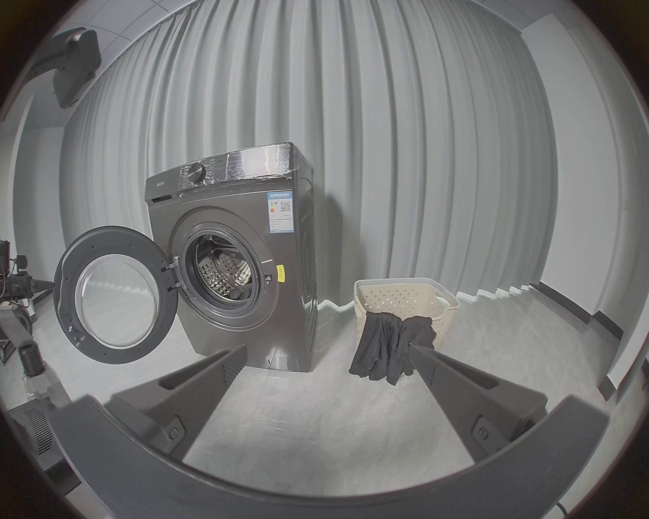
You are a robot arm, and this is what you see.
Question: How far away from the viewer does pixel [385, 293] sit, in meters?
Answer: 0.775 meters

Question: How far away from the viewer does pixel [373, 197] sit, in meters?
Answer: 0.974 meters

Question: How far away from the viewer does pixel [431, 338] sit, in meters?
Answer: 0.510 meters

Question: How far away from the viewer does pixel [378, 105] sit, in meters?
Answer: 0.766 meters

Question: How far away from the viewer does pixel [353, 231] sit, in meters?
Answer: 1.039 meters

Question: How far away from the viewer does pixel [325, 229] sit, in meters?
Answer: 1.064 meters

